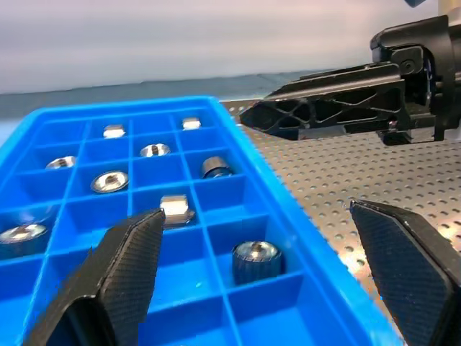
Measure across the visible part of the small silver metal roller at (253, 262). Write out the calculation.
Real size ≈ 3.4 cm
Opposite edges: (233, 262), (282, 262)
Size in the image = 282 - 233 = 49 px
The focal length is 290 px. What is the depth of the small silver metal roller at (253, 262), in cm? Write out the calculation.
Depth = focal length * real size / size in the image = 290 * 3.4 / 49 = 20.1 cm
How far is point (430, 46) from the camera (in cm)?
12.3
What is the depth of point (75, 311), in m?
0.060
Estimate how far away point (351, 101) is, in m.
0.129
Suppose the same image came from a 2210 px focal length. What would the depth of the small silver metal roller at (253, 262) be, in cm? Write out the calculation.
Depth = focal length * real size / size in the image = 2210 * 3.4 / 49 = 153.3 cm
